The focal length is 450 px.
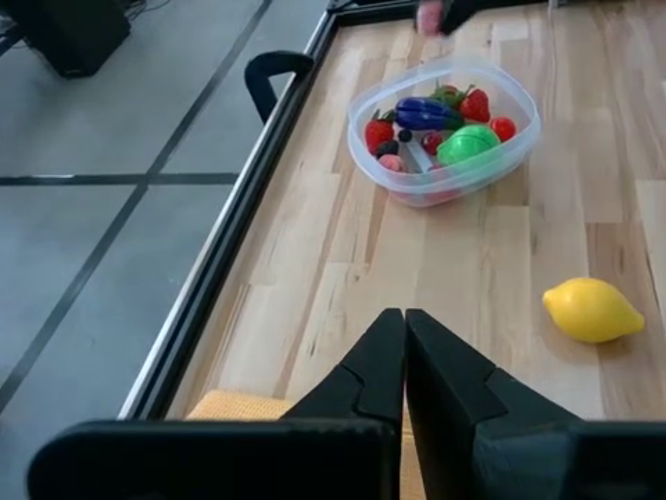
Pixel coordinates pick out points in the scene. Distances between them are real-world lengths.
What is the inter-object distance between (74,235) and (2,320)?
430mm

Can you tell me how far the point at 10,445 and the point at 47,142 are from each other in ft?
6.12

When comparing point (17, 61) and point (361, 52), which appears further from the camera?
point (17, 61)

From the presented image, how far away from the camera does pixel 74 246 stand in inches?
78.90

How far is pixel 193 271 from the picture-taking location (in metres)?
0.44

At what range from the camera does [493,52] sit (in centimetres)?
56.0

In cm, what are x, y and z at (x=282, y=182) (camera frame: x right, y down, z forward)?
(-5.5, -7.5, 50.8)

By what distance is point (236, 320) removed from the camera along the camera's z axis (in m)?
0.41

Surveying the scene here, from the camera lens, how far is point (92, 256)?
1.93 meters

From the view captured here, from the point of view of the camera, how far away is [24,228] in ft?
7.21

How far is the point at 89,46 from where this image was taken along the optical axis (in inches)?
124.62

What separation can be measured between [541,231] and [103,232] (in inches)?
79.24

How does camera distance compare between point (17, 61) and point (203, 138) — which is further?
point (17, 61)

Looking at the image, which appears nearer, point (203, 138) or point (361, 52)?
point (361, 52)

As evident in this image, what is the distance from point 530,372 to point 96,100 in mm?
3207

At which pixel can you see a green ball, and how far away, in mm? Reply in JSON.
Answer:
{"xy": [469, 142], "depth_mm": 398}

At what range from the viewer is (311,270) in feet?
1.37

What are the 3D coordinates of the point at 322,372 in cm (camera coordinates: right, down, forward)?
(-0.7, 9.5, 35.0)
